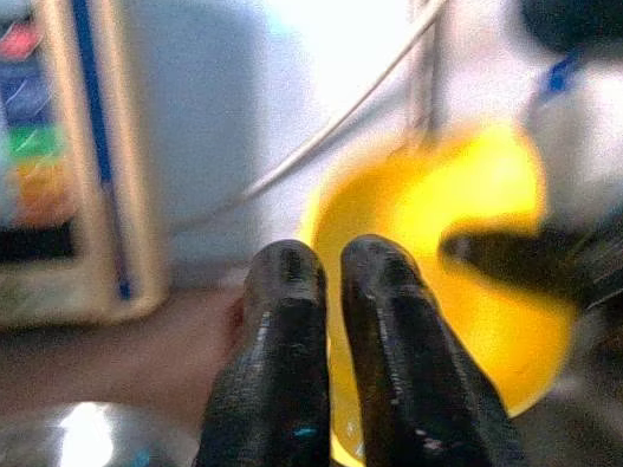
So how far away from us is the shiny metal lid at (63, 464) in this picture? (Unit: inches) No need to be exact.
~9 inches

How far is pixel (391, 216) from where the picture was taken? (Unit: inches) No need to be exact.
~9 inches

How far back from the lens is pixel (568, 80)? (Unit: inches) No need to be exact.
~19 inches

Taking depth into account, what's the distance between pixel (568, 80) and pixel (530, 108)? (Unit: inches) No need to be exact.
~2 inches

Tell me how far it is between pixel (492, 218) and the shiny metal lid at (63, 464). (Unit: inches) No need to be exact.
~9 inches

Guess how far pixel (529, 229) is from the lens. (Unit: inches) No need to be exact.
~8 inches

